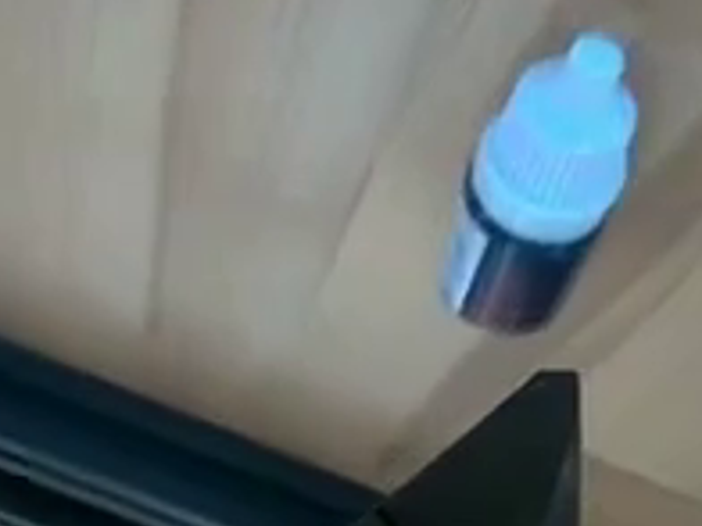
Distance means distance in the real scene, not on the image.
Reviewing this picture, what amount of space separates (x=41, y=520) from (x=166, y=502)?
1.99 inches

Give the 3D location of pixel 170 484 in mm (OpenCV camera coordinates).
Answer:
(-37, 47, 260)

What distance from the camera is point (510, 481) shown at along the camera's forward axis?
0.079 meters

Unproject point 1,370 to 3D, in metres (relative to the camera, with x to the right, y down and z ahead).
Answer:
(-0.072, 0.022, 0.261)

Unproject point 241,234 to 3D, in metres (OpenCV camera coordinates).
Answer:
(-0.017, -0.005, 0.195)

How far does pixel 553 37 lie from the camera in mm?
134

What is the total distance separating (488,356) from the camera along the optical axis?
0.200m

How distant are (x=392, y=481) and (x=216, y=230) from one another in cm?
8.8

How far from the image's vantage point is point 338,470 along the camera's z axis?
26.5 cm

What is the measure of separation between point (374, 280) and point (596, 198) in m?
0.067

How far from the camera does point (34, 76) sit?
179mm

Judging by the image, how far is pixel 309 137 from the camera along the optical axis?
167 mm

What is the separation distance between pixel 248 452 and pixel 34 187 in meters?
0.084

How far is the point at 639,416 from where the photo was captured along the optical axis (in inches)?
7.86

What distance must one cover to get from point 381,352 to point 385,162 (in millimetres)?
56

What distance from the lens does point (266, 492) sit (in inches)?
10.25

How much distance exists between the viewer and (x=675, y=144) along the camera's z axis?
14.0 cm
